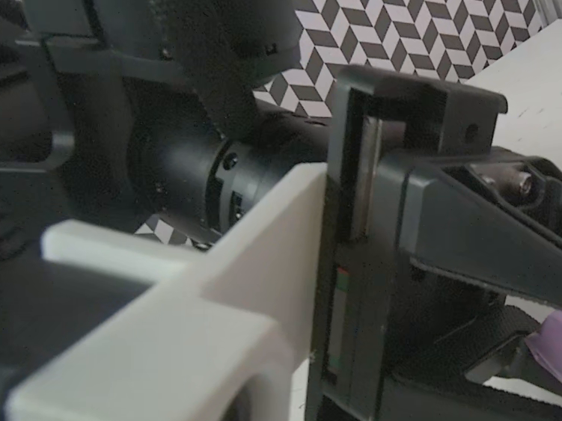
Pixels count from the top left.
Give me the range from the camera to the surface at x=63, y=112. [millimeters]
~176 millimeters
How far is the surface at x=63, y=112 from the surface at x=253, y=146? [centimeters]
~5.8 centimeters
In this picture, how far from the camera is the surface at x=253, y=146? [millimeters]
~152 millimeters
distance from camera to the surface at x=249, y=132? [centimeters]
~15.3 centimeters
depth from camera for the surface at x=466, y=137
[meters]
~0.133 meters
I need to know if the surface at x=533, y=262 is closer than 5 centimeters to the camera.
No
